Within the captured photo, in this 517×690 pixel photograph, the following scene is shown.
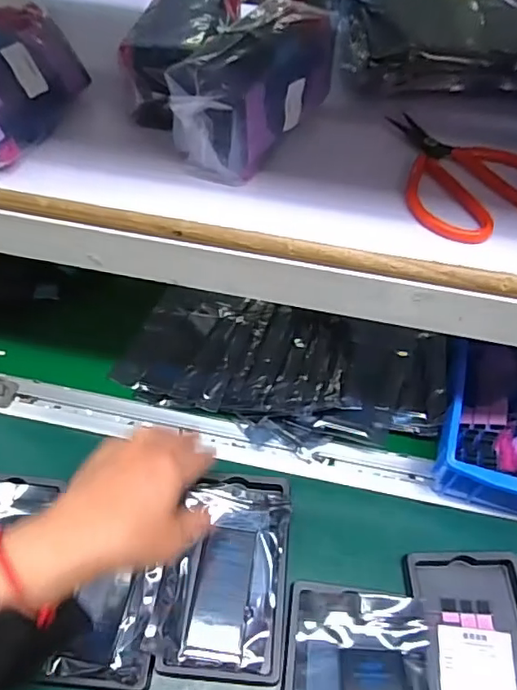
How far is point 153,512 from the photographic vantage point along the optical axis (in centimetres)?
33.8

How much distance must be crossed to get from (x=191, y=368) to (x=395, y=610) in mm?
279

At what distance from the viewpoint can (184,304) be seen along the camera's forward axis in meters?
0.61

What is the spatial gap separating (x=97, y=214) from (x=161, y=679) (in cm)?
32.6

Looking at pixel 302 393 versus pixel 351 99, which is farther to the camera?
pixel 302 393

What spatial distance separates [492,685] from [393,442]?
200 mm

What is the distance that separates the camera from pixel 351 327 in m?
0.55

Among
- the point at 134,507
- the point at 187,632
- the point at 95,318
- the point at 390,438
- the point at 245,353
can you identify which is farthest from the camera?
the point at 95,318

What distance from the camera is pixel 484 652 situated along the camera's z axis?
40.1 cm

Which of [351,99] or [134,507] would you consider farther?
[351,99]

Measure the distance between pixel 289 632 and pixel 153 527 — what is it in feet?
0.49

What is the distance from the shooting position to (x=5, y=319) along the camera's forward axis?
1.894ft

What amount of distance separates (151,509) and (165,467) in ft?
0.10

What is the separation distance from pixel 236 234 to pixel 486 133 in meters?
0.24

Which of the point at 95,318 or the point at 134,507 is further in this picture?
the point at 95,318

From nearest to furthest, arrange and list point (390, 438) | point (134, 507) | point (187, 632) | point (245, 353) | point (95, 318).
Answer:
point (134, 507) → point (187, 632) → point (390, 438) → point (245, 353) → point (95, 318)

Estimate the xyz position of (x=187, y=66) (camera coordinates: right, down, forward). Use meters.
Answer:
(-0.040, -0.156, 0.329)

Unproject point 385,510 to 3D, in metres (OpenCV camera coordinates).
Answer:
(0.113, 0.149, 0.480)

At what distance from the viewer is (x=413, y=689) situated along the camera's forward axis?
0.37 metres

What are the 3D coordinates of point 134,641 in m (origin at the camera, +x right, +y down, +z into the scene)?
(-0.093, 0.222, 0.390)

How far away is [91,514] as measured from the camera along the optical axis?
0.32m

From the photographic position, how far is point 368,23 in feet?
1.49

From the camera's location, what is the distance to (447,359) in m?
0.55
